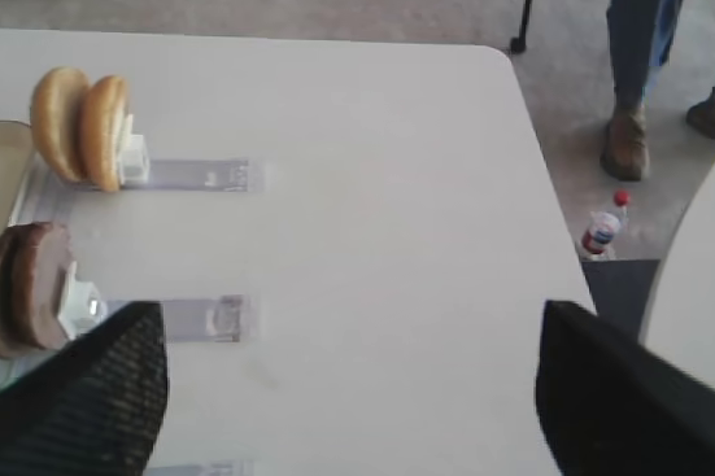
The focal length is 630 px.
Distance, please: fingertips to the meat patties seen at (x=20, y=288).
Answer:
34.3 cm
